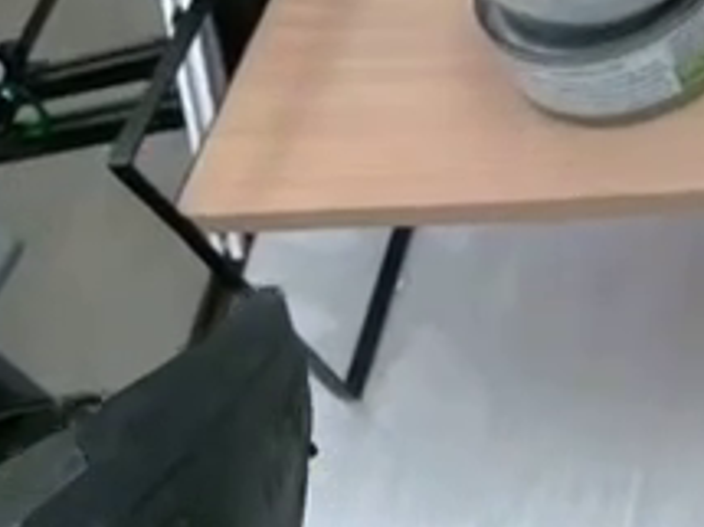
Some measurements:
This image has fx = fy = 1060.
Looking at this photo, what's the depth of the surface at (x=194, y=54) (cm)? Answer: 55.5cm
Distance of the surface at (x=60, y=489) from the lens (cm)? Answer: 6.9cm
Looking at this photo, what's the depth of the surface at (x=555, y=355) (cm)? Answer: 47.4cm
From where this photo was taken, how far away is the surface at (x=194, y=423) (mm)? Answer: 78mm
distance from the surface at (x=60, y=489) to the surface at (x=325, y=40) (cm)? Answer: 35.7cm
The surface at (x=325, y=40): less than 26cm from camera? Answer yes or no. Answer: no
